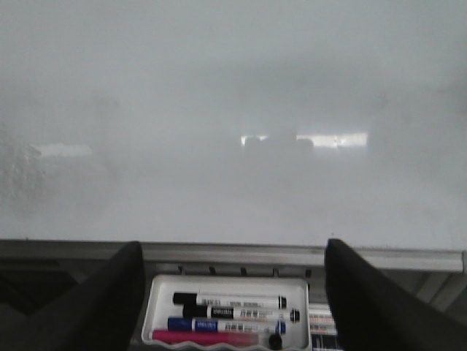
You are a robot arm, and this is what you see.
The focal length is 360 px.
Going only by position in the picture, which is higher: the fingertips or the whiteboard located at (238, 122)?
The whiteboard located at (238, 122)

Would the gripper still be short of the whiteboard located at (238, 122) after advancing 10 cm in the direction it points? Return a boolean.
True

